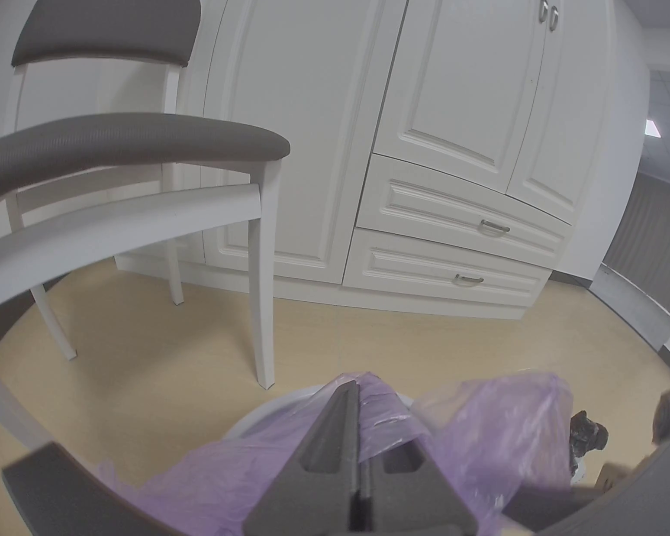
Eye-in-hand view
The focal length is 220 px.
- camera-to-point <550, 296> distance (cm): 103.6
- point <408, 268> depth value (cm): 62.1
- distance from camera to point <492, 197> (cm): 50.9
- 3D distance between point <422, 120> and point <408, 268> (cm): 38.8
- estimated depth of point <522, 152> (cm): 44.6
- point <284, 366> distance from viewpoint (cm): 47.1
